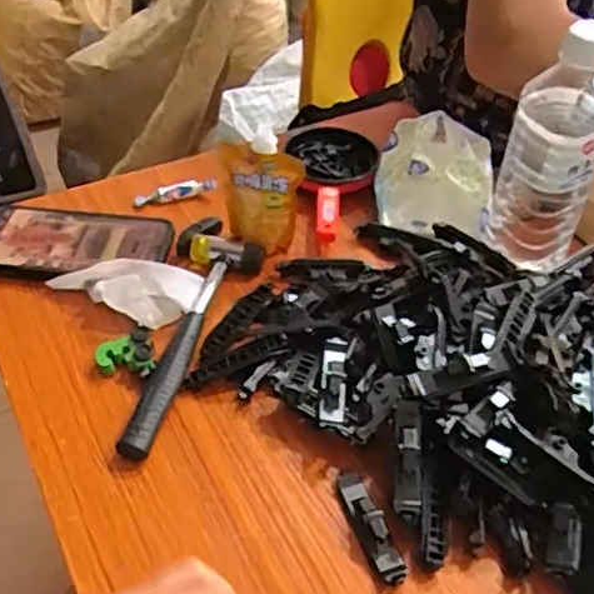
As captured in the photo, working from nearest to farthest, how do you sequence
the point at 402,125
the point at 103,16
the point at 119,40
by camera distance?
the point at 402,125, the point at 119,40, the point at 103,16

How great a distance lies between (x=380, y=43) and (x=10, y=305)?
0.83 m

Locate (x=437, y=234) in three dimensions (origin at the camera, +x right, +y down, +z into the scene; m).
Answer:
(0.126, -0.056, 0.645)

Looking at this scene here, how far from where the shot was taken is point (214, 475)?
470 mm

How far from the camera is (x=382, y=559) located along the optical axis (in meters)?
0.43

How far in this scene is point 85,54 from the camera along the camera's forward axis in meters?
1.56

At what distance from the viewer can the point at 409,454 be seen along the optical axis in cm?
43.8

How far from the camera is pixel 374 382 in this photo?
491 millimetres

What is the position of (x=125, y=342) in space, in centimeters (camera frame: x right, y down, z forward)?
(-12.9, 3.4, 53.4)

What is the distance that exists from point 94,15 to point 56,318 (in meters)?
1.63

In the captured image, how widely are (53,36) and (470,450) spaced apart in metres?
1.86

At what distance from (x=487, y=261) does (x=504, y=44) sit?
0.20 meters

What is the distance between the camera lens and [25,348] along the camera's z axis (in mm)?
546

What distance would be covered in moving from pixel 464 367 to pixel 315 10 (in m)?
0.75

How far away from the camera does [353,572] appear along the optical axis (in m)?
0.42

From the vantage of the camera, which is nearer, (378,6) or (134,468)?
(134,468)

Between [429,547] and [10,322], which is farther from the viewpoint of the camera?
[10,322]

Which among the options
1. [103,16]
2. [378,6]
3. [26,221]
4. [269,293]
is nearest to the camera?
[269,293]

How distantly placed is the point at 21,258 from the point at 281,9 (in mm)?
1655

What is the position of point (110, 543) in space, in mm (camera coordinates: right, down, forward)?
(-115, 152, 435)

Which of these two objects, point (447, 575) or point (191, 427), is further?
point (191, 427)

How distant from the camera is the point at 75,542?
435mm

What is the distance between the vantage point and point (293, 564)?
1.401 feet
